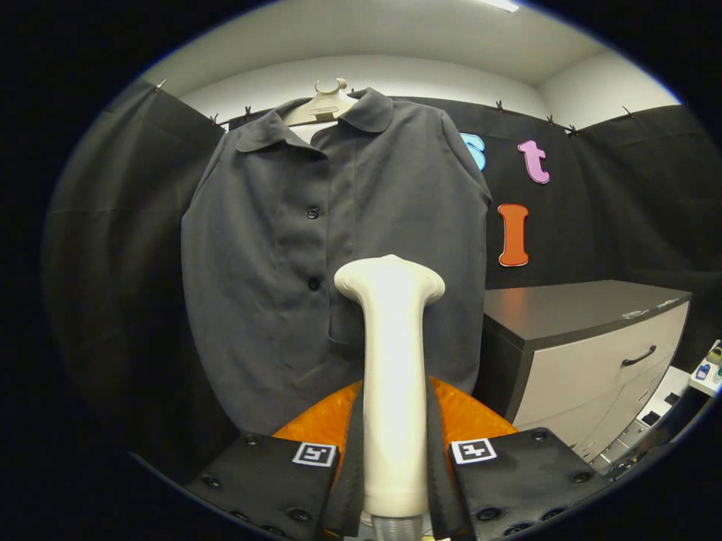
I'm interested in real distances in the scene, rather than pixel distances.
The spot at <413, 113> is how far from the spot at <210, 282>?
445 millimeters.
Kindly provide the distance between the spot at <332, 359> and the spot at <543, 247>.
1180 millimeters.
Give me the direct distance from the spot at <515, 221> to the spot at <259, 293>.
1129 millimeters.
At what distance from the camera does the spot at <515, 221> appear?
979 millimeters.
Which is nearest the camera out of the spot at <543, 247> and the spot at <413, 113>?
The spot at <413, 113>.
